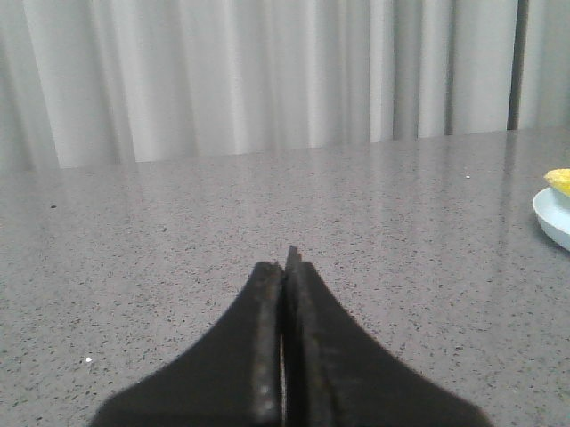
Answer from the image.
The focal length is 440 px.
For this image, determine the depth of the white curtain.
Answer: around 0.699 m
